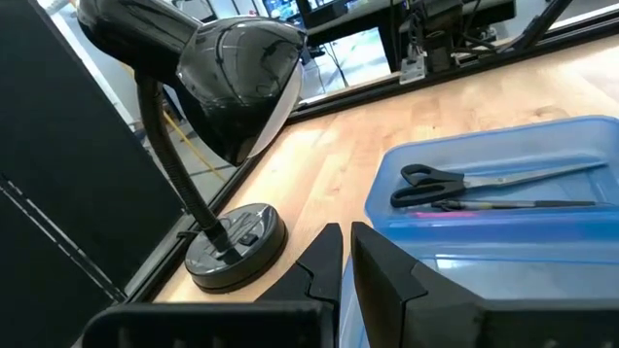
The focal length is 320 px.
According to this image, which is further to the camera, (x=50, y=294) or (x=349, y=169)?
(x=50, y=294)

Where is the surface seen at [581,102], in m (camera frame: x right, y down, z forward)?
(0.348, -0.092, 0.396)

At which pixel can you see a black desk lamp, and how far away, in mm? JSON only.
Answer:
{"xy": [228, 87], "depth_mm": 244}

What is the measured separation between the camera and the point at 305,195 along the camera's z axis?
475mm

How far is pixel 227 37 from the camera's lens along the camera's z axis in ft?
0.82

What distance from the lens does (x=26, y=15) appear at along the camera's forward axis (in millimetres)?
1960

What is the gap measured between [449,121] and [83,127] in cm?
239.4

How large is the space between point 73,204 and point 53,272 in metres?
0.41

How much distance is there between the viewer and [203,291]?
0.38m

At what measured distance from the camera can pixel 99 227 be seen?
2.06 metres

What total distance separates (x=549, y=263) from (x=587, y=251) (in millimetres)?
26

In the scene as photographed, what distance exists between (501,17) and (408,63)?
36.4 cm

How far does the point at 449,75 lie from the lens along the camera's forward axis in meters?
0.63

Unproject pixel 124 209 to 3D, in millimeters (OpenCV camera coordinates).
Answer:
(-1334, 256, 2264)

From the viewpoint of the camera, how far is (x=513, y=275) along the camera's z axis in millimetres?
239

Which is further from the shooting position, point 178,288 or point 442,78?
point 442,78

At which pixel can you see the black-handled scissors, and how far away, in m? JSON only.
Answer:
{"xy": [456, 179], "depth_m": 0.347}

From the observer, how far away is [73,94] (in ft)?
6.92

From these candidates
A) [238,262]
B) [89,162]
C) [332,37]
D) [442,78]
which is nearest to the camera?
[238,262]
